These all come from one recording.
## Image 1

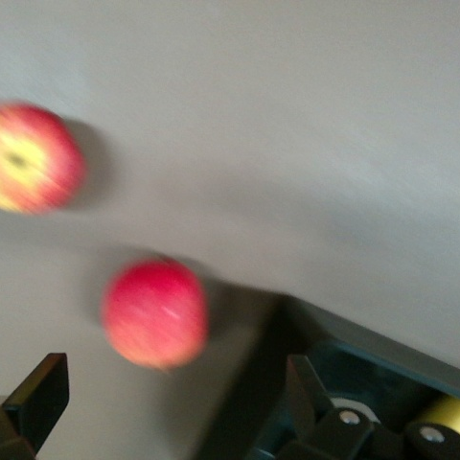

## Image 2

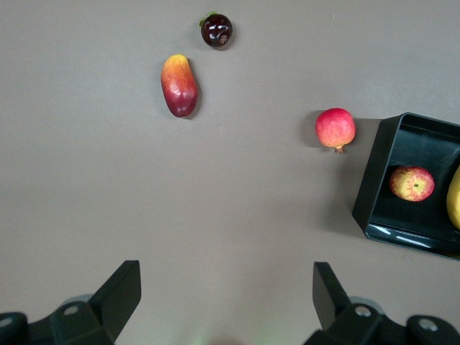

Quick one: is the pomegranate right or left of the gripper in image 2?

right

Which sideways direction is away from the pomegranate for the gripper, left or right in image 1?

right

